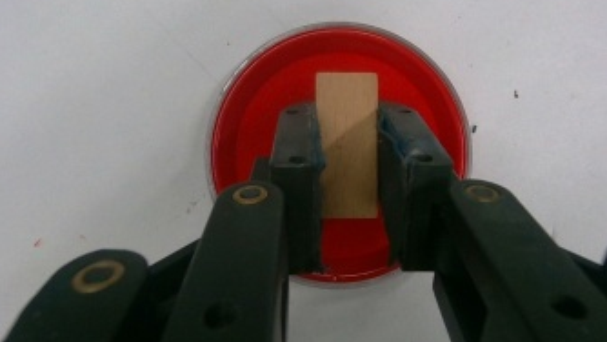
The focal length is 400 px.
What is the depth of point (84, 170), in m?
0.13
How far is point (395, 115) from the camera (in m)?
0.10
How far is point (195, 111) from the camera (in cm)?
13.2
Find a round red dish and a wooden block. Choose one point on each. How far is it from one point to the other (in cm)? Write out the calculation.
Round red dish: pixel (269, 84), depth ≈ 11.9 cm
Wooden block: pixel (348, 90), depth ≈ 10.2 cm
Difference in the image plane ≈ 2.3 cm
Depth difference = 11.9 − 10.2 = 1.7 cm
Distance = √(difference in the image plane² + depth difference²) = √(2.3² + 1.7²) = 2.9 cm
